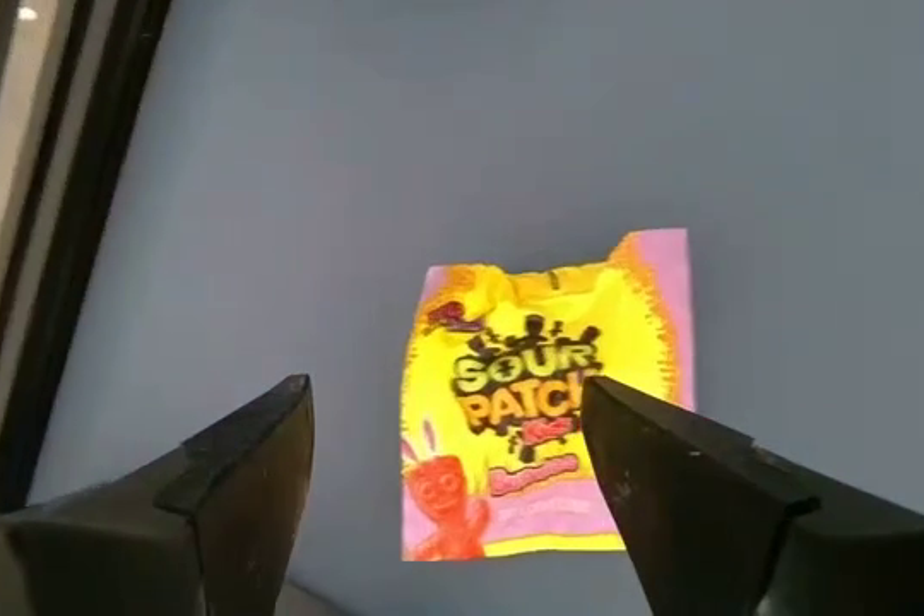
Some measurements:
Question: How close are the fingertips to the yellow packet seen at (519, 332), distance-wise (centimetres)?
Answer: around 3.0 cm

